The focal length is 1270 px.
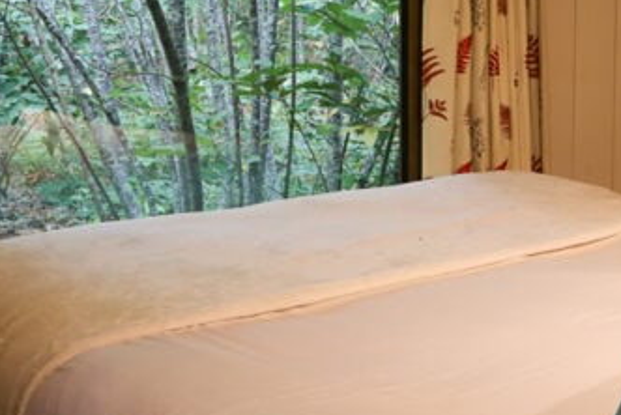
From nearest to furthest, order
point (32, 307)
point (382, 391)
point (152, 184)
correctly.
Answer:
point (382, 391)
point (32, 307)
point (152, 184)

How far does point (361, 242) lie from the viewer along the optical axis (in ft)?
8.77

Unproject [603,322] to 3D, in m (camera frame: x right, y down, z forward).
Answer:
(0.48, 0.19, 2.10)

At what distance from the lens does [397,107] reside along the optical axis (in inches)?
159

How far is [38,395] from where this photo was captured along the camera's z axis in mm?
1994

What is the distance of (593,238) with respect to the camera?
275 centimetres

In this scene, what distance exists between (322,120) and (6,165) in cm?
106

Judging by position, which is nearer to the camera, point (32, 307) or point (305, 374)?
point (305, 374)

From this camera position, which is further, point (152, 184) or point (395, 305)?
point (152, 184)

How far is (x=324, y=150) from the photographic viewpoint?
400 cm

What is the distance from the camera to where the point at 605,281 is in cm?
236

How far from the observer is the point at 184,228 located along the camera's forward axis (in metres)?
2.82

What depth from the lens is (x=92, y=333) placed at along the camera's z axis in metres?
2.09

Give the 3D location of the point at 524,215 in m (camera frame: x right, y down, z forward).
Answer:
(0.50, 0.02, 2.93)

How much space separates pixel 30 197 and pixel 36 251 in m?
0.83

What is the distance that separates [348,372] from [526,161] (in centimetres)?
223

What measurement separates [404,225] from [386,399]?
1.09m

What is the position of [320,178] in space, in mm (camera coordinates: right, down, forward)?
(33, -92, 4013)

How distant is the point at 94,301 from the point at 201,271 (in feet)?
0.86

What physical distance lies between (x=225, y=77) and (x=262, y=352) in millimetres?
1886

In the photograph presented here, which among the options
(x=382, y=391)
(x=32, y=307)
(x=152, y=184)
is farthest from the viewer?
(x=152, y=184)

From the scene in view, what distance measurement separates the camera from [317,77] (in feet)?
13.0

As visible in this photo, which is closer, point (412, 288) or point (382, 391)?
point (382, 391)
